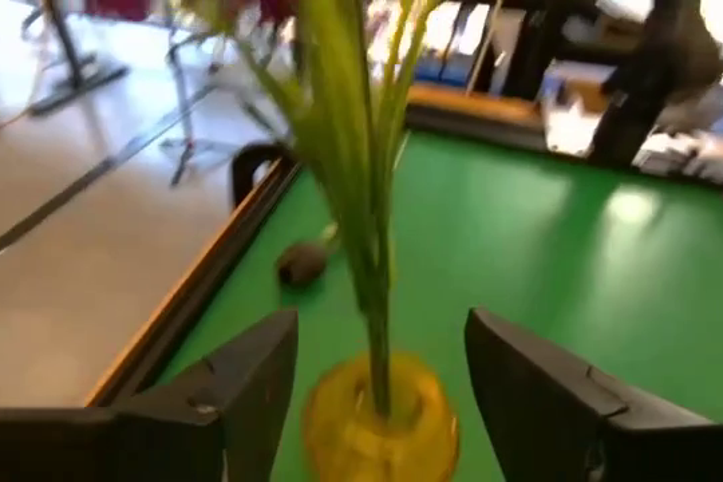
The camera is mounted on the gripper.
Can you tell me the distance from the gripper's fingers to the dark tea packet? I can't tell, because I don't see any dark tea packet.
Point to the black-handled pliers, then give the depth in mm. I can't find the black-handled pliers in this picture.
